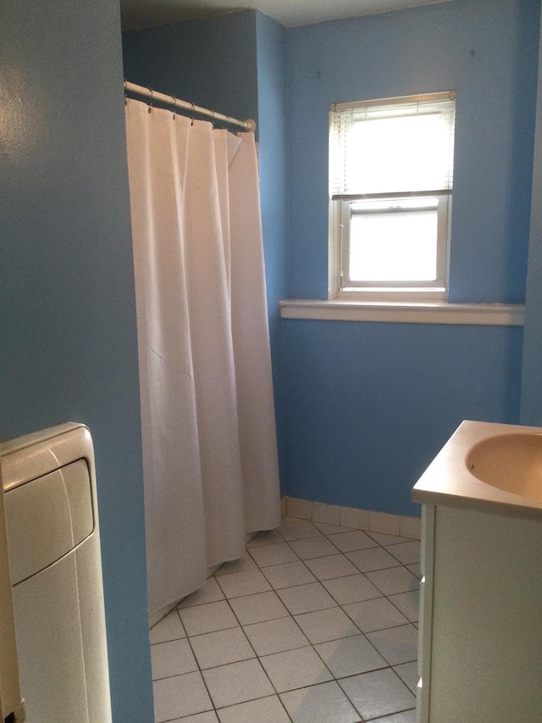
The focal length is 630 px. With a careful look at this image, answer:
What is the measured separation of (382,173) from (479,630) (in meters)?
2.06

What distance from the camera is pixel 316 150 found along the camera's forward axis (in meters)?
2.86

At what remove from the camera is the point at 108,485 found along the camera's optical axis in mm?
1257

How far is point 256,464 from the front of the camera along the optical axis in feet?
8.96

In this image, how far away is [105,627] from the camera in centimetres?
113

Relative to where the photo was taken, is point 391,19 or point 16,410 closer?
point 16,410

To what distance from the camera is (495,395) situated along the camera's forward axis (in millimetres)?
2602

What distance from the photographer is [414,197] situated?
276 cm

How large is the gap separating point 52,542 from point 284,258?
222cm

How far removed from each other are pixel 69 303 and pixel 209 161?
133cm

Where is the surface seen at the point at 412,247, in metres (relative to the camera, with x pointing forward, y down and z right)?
(2.83, -0.51, 0.64)

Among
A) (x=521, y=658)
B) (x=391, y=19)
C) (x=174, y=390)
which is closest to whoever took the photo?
(x=521, y=658)

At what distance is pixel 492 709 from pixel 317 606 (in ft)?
3.69

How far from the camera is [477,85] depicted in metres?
2.53

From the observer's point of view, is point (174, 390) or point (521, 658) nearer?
point (521, 658)

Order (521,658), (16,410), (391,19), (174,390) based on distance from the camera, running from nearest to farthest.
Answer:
(16,410) < (521,658) < (174,390) < (391,19)

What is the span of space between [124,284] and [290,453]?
1.97 meters

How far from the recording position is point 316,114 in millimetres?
2832

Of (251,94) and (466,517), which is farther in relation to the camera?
(251,94)

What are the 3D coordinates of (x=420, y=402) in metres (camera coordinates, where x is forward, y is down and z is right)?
(2.76, 0.18, 0.66)

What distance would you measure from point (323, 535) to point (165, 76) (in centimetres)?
219

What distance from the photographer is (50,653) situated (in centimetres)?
93

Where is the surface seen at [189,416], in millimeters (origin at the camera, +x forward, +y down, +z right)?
(2230, 195, -290)
